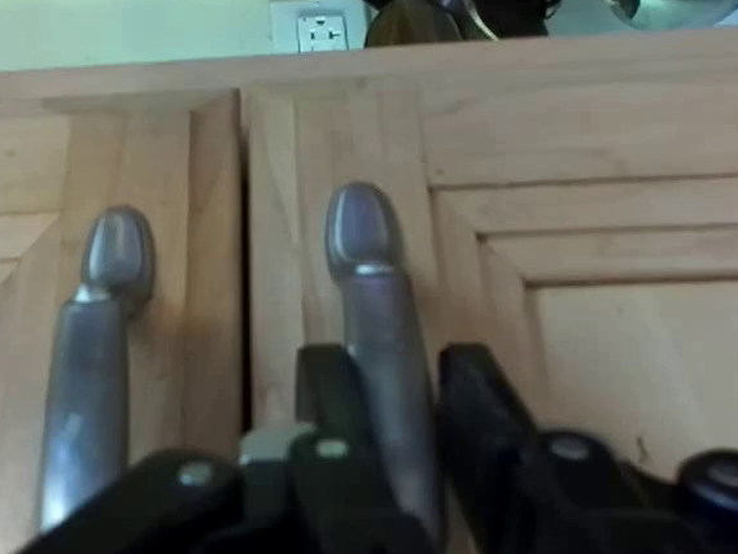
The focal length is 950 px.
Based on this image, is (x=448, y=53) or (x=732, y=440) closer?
(x=732, y=440)

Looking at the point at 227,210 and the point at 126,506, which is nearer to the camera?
the point at 126,506

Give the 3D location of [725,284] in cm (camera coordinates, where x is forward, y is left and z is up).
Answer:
(21.2, -7.3, -0.2)

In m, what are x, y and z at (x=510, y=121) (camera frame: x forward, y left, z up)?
(0.220, -0.030, 0.034)

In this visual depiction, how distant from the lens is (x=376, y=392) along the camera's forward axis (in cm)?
16.4

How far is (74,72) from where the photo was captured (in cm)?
23.8

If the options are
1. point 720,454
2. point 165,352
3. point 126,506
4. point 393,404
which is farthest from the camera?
point 165,352

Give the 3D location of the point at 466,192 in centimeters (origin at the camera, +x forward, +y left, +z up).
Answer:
(21.2, -2.0, 1.8)

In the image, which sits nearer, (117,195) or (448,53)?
(117,195)

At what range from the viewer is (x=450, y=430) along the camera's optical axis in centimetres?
16.4

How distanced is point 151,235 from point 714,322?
117 mm

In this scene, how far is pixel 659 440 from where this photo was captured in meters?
0.194

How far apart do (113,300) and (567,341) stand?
9.4cm

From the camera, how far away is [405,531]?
0.334 ft

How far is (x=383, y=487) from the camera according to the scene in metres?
0.119

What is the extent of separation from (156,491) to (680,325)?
0.429ft

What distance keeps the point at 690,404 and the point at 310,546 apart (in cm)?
11.7

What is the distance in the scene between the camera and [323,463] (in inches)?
4.84

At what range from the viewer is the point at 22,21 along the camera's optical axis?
685 millimetres

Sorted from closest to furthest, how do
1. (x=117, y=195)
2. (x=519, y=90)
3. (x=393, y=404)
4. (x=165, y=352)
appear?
(x=393, y=404) < (x=165, y=352) < (x=117, y=195) < (x=519, y=90)

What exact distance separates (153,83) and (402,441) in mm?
123

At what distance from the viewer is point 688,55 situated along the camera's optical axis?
234mm
